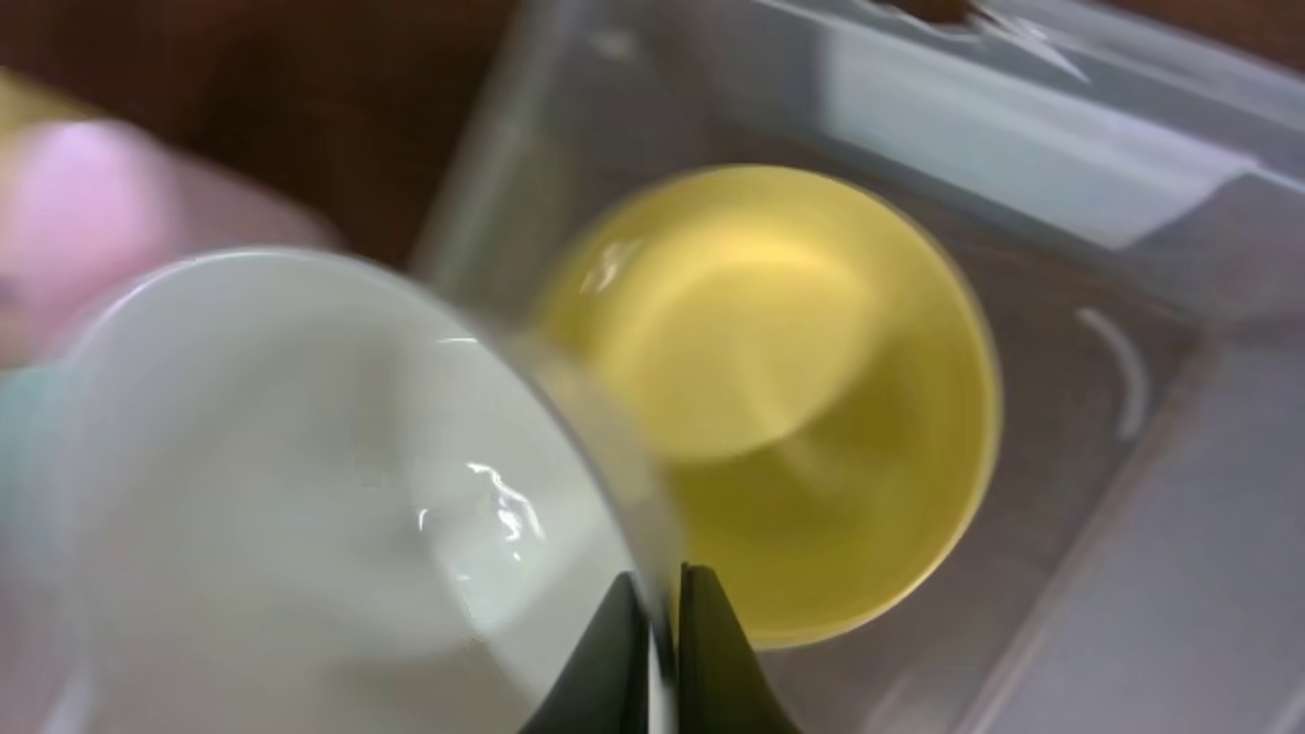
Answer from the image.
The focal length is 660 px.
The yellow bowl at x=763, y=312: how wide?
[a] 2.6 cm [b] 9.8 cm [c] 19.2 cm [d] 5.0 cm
[b]
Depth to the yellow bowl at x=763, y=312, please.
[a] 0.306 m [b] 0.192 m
[b]
